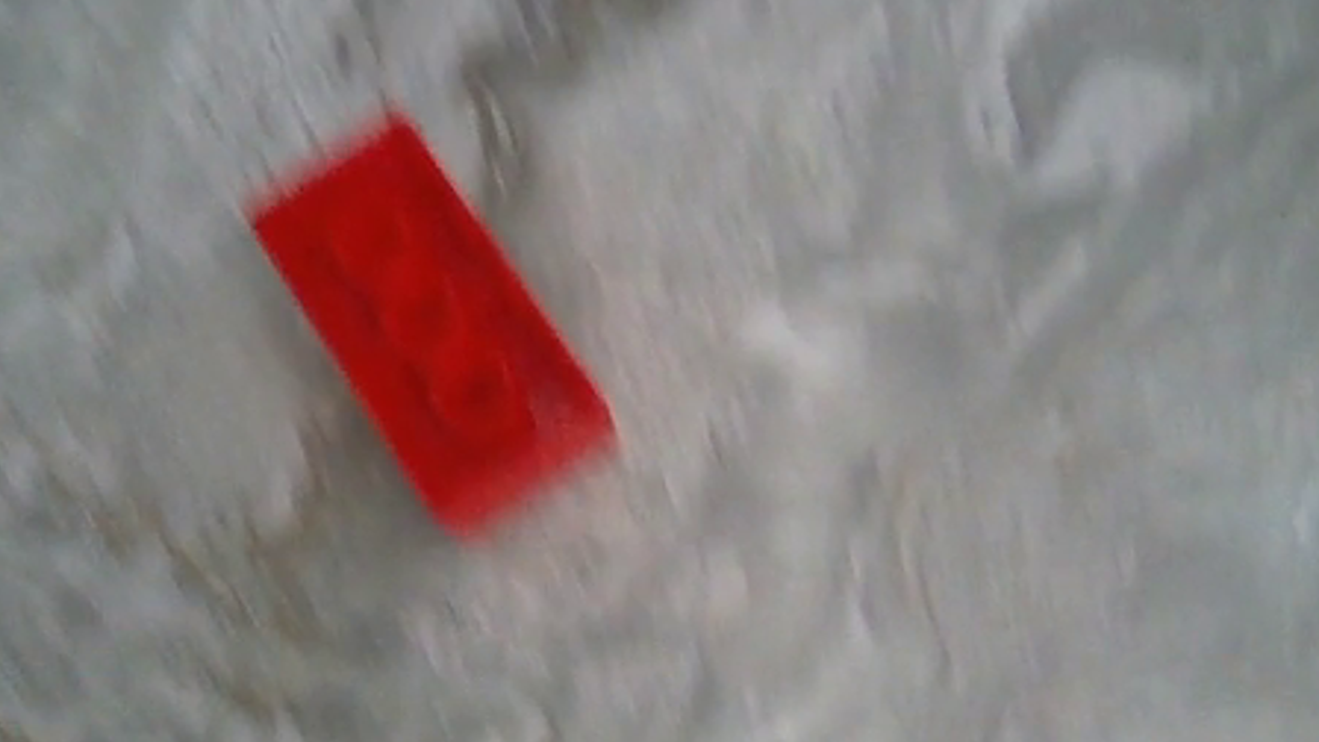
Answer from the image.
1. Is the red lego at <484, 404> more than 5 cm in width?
no
